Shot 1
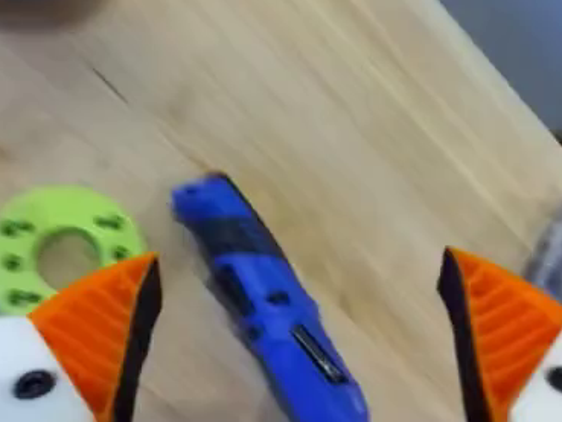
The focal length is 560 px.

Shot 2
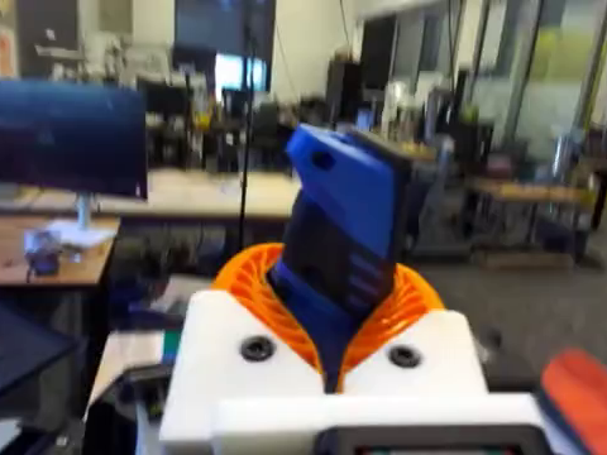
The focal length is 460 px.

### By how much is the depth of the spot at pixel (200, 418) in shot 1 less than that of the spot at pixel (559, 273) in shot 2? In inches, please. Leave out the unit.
146.3

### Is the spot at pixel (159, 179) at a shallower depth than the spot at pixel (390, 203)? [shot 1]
Yep.

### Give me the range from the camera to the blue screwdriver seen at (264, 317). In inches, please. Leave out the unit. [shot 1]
13.4

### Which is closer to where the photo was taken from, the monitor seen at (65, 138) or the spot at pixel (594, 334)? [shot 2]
monitor seen at (65, 138)

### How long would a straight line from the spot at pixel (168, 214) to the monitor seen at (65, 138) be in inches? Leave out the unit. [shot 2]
27.8

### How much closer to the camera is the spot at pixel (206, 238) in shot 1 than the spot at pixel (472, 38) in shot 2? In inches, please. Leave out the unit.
173.0

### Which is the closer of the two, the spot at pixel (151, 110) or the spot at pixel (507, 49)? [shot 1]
spot at pixel (151, 110)

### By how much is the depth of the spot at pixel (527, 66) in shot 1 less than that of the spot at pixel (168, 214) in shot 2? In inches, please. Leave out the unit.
37.4

